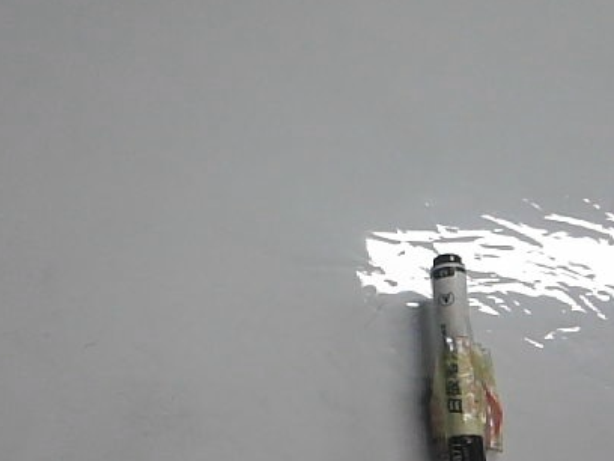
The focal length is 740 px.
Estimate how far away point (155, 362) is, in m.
0.32
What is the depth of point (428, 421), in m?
0.32
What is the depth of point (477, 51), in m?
0.40
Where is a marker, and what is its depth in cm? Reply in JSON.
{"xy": [467, 413], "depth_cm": 29.1}
